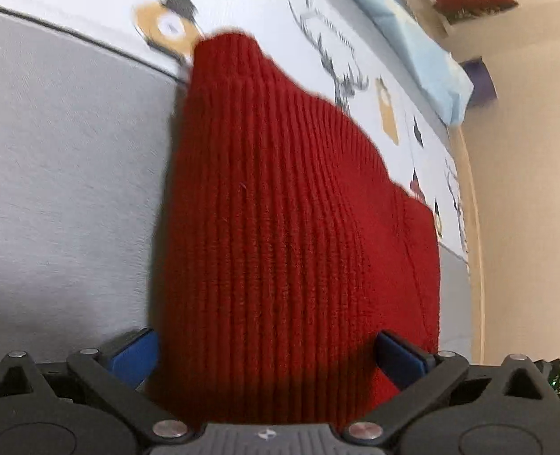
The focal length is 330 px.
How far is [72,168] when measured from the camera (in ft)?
0.417

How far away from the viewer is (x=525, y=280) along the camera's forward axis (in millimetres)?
1005

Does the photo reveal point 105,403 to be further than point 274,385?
No

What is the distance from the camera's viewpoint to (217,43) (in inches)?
6.43

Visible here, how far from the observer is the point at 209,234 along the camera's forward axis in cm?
13.0

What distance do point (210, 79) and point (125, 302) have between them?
117 mm

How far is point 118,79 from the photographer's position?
0.497ft

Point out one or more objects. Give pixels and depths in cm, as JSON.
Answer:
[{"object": "grey bed cover", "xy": [34, 177], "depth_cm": 11.2}, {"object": "beige wall", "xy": [547, 177], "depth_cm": 103.9}, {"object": "dark red ribbed knit garment", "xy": [293, 231], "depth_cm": 13.4}]

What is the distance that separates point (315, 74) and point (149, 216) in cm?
25.1

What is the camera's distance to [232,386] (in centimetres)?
11.9

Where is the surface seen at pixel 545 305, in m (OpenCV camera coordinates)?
(1.015, 0.269, 0.930)

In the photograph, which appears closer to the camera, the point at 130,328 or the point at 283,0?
the point at 130,328

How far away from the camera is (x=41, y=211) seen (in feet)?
0.372

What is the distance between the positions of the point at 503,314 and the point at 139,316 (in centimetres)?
132.1

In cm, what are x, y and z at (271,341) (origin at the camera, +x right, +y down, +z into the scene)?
(-0.3, 4.4, 12.2)

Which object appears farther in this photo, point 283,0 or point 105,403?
point 283,0

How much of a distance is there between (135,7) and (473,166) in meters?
1.474

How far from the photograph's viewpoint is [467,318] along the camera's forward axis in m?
0.755
